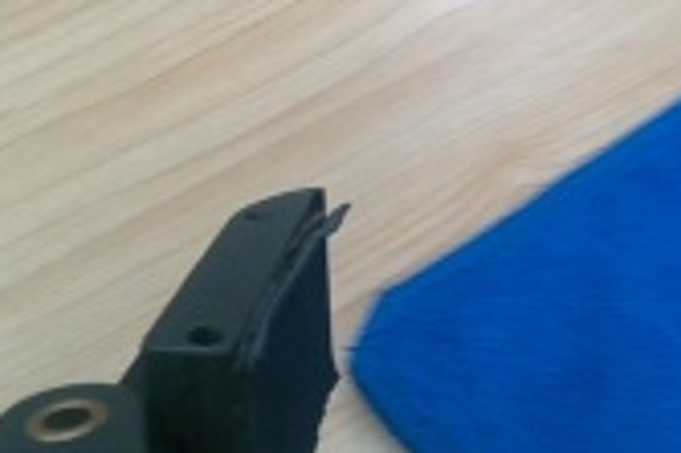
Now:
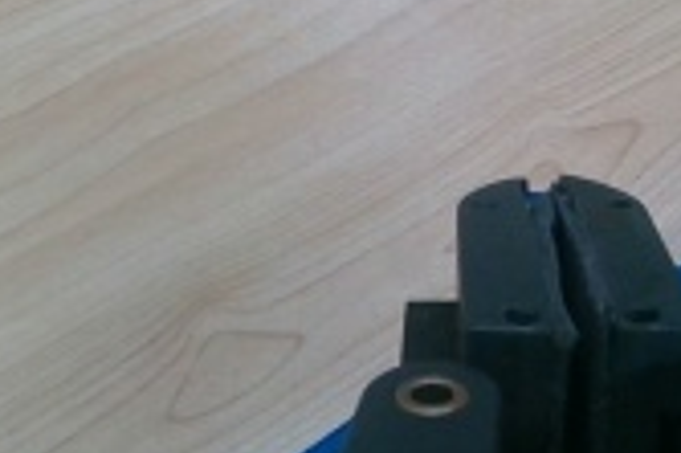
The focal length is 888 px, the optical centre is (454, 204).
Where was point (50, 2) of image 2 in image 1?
out of view
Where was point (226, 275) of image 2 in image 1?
[526, 135]
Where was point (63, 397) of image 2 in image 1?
[385, 241]
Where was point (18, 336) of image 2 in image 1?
[334, 187]
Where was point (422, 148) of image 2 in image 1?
out of view
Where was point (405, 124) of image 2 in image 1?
out of view
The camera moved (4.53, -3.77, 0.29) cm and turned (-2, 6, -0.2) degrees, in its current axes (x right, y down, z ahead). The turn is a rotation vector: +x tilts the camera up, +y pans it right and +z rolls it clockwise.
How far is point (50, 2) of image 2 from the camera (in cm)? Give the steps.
Match in image 1: out of view, so can't triangulate
Estimated depth ≈ 23.3 cm
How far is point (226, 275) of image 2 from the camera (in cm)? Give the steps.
Match in image 1: (526, 135)
Lens distortion: small
Without the rotation = (526, 135) rotated by (2, -6, 0.2) degrees = (433, 104)
Disparity in x = 433 − 226 = 207 px
Pixels from centre = 433 − 454 = -21 px
Depth = (focal length × move right − pixels from centre × move ahead) ÷ disparity = (888 × 4.53 − (-21) × 0.29) ÷ 207 = (4022.64 − (-6.09)) ÷ 207 = 4028.73 ÷ 207 = 19.5 cm
